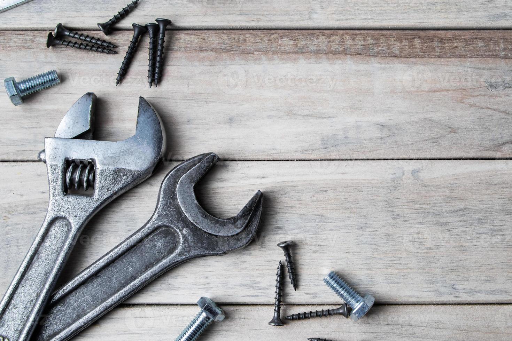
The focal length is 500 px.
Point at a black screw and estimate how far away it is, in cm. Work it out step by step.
Position in the image: (77, 45)
Opposite edges: (46, 40), (116, 53)
Apparent span = sqrt((116 - 46)^2 + (53 - 40)^2) = 71 px
Actual span ≈ 3.8 cm
Depth = focal length * actual span / apparent span = 500 * 3.8 / 71 = 26.8 cm
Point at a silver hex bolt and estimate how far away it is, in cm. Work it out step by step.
Position in the image: (29, 86)
Opposite edges: (7, 93), (58, 77)
Apparent span = sqrt((58 - 7)^2 + (93 - 77)^2) = 53 px
Actual span ≈ 2.8 cm
Depth = focal length * actual span / apparent span = 500 * 2.8 / 53 = 26.4 cm
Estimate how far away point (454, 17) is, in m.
0.272
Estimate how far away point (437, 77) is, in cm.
27.1
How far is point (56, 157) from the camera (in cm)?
24.7
